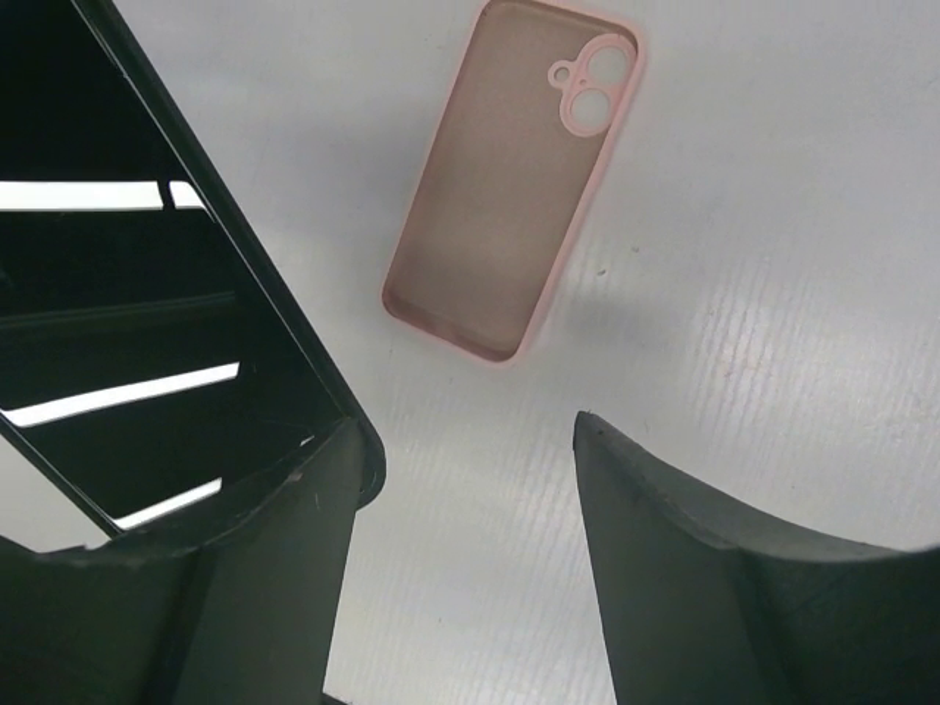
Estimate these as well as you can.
- the case left or right of hand: right
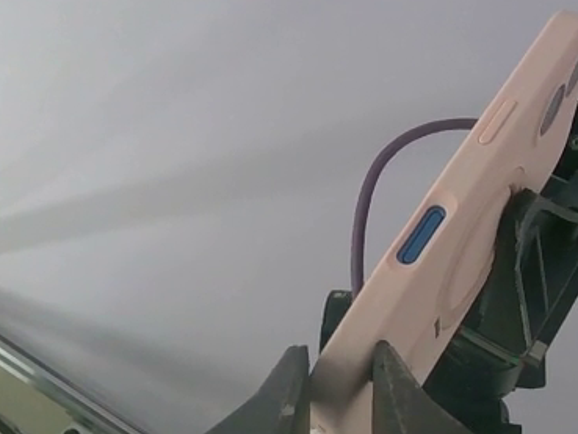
- the case at pixel x=472, y=215 left or right of hand: right
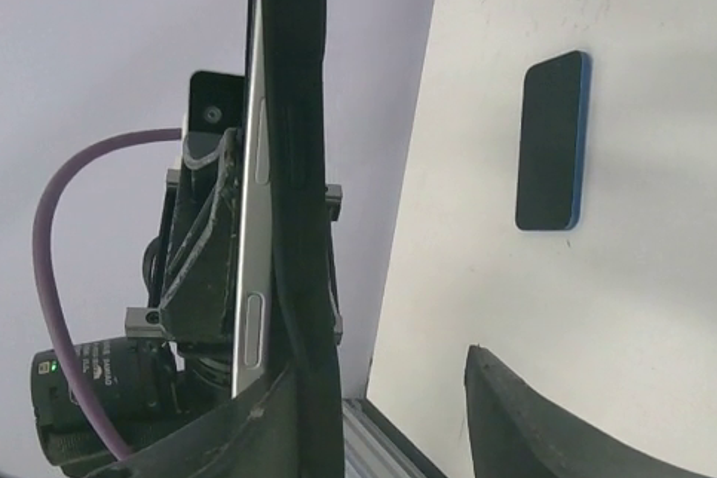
- the dark rectangle left or right of hand: right
